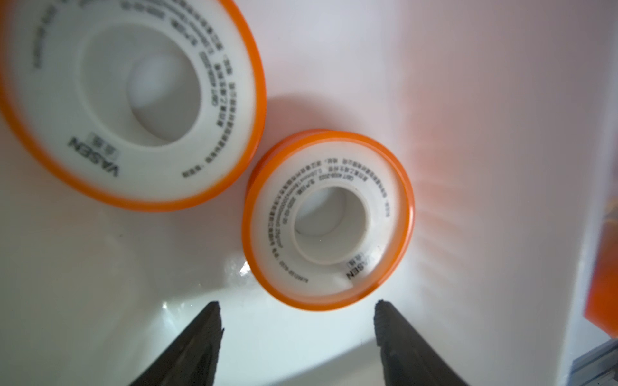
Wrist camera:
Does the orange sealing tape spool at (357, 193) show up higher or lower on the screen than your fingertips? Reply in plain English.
The orange sealing tape spool at (357, 193) is higher in the 2D image.

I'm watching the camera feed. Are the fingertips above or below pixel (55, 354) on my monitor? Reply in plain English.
In the photo, the fingertips are above pixel (55, 354).

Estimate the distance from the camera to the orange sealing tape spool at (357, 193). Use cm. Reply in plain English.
About 8.2 cm.

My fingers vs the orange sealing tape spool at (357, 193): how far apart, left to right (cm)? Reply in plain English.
It's 1.9 cm to the right.

